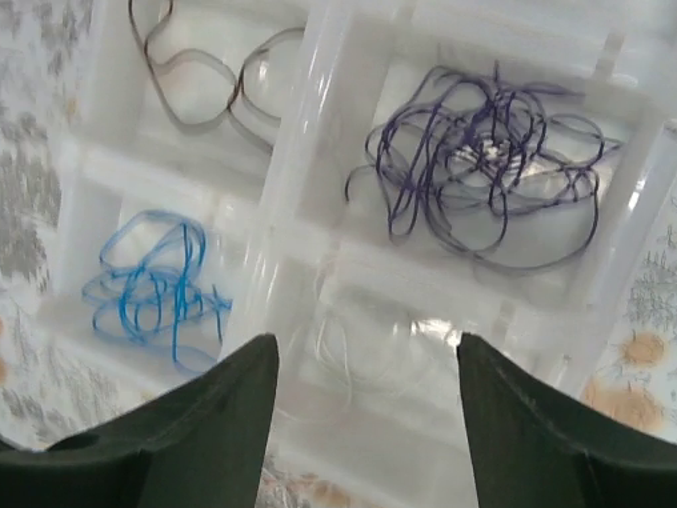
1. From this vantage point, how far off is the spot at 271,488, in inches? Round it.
15 inches
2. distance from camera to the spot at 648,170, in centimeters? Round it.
24 centimeters
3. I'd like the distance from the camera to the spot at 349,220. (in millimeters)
335 millimeters
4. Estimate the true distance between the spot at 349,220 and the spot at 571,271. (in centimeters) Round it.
14 centimeters
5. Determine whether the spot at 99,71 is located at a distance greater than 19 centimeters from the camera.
yep
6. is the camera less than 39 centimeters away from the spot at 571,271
yep
